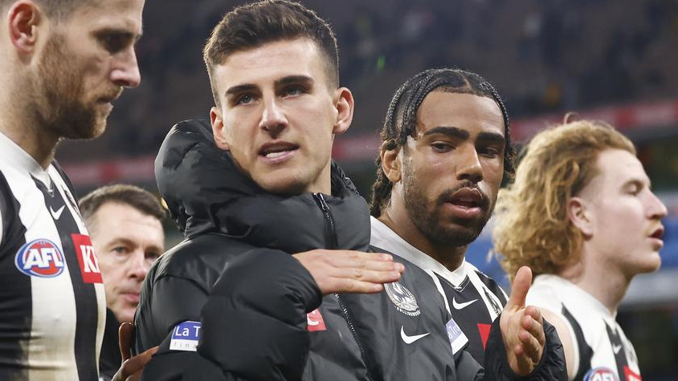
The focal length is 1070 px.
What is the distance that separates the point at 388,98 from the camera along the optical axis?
24.0 m

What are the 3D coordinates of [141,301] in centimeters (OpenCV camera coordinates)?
(-54, 30, 290)

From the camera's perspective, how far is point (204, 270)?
9.19ft

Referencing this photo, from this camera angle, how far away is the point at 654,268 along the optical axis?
4.80m

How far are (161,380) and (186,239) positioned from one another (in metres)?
0.54

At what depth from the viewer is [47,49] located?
2680 millimetres

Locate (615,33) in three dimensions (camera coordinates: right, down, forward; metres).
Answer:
(6.23, -3.56, 24.69)

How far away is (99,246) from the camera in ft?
15.0

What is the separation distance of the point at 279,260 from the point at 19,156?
2.38 feet

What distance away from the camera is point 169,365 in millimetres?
2597

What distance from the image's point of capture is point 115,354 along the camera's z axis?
3.94 metres

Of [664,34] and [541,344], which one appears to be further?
[664,34]

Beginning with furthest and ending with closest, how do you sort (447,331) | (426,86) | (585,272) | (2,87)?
(585,272) → (426,86) → (447,331) → (2,87)

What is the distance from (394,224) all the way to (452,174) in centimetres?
35

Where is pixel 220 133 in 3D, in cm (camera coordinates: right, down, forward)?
(-34, -16, 303)

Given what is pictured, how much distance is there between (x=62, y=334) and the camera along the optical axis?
8.41 feet

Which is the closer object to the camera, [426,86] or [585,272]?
[426,86]

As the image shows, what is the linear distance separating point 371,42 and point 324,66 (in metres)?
23.8

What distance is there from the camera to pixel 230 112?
117 inches

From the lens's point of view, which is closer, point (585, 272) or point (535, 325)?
point (535, 325)

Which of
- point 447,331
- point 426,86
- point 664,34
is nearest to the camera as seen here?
point 447,331

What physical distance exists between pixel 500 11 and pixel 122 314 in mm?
23980

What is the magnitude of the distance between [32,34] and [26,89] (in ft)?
0.47
